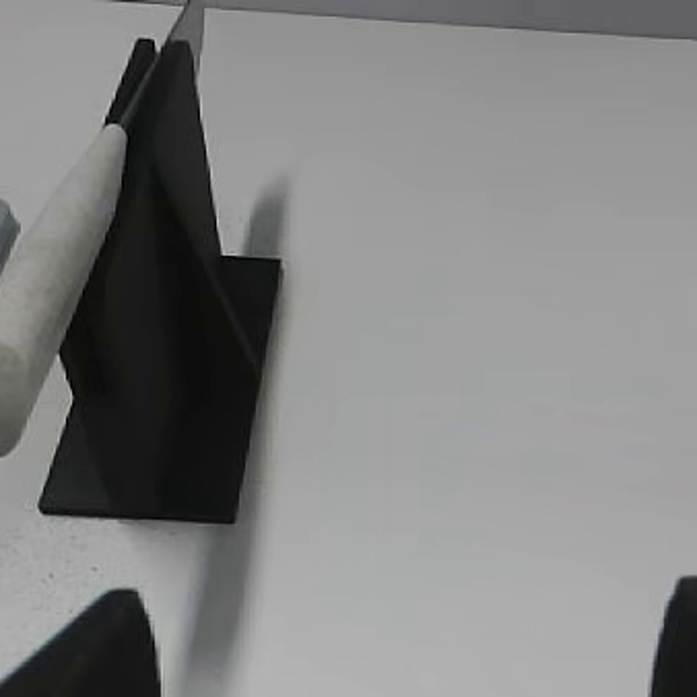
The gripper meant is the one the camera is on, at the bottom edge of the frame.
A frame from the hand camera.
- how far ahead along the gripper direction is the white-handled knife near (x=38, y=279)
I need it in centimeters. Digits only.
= 18.0
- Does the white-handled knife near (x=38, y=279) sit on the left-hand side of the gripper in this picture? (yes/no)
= Yes
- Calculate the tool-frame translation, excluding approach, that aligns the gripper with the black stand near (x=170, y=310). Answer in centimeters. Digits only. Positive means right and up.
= (-9.0, -3.8)
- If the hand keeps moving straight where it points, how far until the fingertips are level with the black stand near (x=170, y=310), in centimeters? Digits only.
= 28.7
